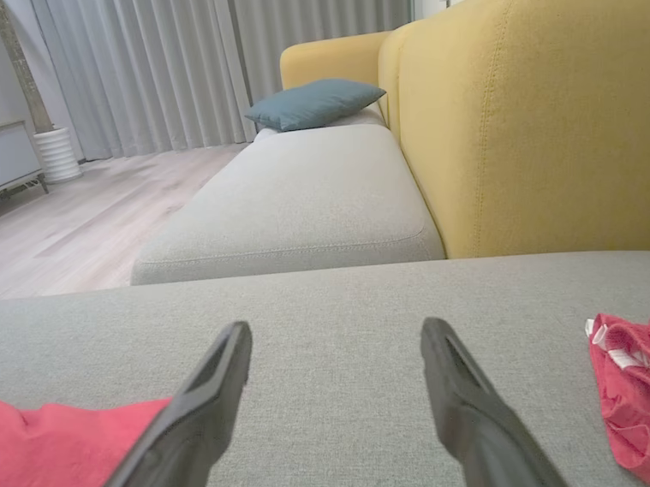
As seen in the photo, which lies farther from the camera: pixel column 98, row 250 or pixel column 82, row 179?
Pixel column 82, row 179
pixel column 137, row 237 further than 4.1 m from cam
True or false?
False
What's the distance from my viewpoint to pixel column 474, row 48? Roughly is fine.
0.6 m
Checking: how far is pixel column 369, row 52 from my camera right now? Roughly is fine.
2.7 m
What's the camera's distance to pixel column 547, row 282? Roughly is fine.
0.4 m
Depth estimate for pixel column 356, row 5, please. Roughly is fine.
3.5 m
